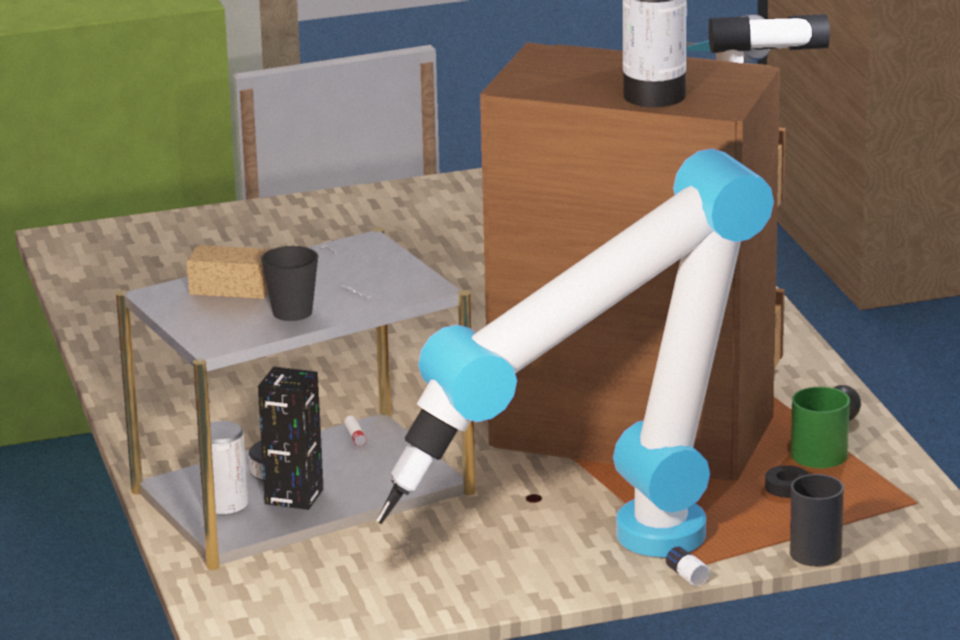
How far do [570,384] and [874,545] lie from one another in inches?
20.25

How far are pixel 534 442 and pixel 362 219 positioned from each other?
925 millimetres

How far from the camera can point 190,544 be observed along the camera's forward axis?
4620mm

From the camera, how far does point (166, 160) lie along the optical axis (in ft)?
22.107

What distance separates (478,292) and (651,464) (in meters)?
0.926

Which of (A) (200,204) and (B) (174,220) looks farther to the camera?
(A) (200,204)

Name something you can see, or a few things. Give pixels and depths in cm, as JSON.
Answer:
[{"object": "cup", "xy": [290, 281], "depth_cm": 449.3}]

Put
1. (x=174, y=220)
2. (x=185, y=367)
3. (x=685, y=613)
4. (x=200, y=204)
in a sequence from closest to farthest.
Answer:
1. (x=185, y=367)
2. (x=174, y=220)
3. (x=685, y=613)
4. (x=200, y=204)

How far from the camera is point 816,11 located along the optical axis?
7407mm

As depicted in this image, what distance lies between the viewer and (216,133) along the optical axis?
22.129 feet

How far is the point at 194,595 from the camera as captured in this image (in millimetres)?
4491

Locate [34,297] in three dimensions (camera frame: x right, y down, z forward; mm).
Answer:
(-927, -47, 6782)

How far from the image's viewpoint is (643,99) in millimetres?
4558

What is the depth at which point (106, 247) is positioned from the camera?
555.3 centimetres

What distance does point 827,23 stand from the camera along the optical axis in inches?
202.08

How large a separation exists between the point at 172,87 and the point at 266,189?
0.977ft

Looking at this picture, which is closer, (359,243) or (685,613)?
(359,243)

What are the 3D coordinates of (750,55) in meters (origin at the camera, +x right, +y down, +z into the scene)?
(0.436, -0.426, 5.249)
